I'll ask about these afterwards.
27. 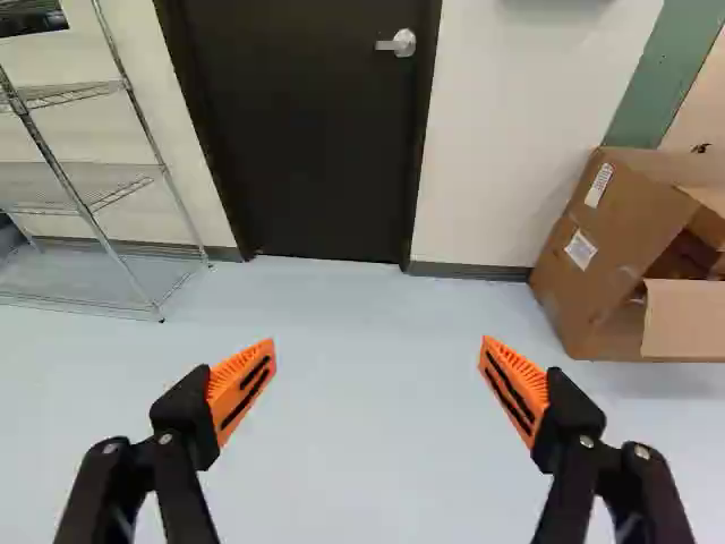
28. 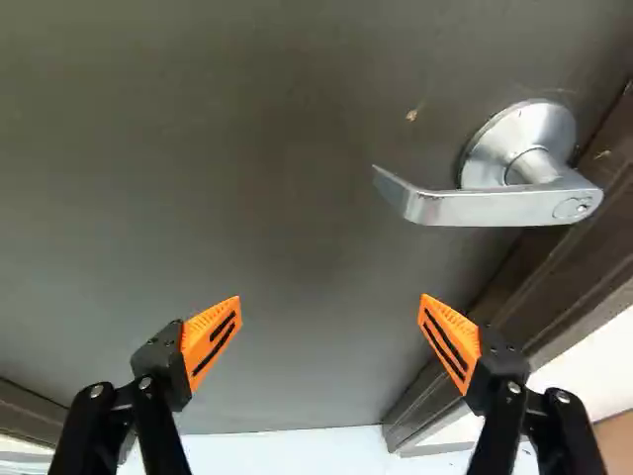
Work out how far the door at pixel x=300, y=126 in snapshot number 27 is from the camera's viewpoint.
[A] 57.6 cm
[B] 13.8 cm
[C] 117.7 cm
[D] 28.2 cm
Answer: C
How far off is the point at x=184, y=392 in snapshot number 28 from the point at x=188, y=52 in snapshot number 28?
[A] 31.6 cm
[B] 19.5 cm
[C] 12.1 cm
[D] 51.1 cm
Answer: B
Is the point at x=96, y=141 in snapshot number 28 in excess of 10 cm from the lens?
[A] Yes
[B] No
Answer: A
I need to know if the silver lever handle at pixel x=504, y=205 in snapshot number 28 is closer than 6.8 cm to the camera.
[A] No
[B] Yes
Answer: A
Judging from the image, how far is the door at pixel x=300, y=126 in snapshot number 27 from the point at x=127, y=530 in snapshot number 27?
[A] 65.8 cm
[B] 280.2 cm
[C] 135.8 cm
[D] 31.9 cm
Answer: C
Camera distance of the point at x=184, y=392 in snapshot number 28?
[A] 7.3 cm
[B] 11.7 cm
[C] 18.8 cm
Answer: B
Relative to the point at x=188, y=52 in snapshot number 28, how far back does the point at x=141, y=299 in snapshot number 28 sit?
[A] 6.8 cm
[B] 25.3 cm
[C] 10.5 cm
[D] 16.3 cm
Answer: D
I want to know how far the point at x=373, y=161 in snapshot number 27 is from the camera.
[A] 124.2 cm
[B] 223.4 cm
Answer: A
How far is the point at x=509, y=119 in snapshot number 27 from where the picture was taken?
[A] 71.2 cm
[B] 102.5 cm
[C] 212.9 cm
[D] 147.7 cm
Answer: B
